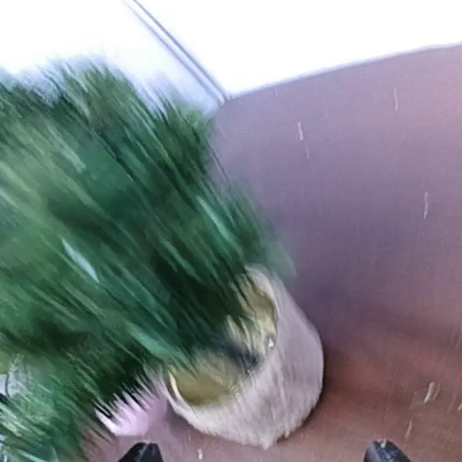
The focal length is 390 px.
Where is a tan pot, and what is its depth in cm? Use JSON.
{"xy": [269, 403], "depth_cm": 21.5}
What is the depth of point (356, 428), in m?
0.22
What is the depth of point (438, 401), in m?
0.20
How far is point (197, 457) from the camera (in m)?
0.28
